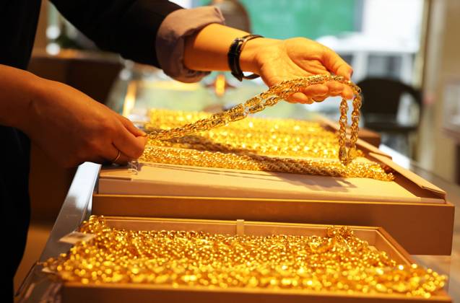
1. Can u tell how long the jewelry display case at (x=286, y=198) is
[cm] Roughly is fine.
39
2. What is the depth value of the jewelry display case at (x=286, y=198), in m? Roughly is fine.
1.03
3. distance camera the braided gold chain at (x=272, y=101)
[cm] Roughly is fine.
118
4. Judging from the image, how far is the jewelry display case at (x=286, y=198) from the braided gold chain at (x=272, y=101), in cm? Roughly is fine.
19
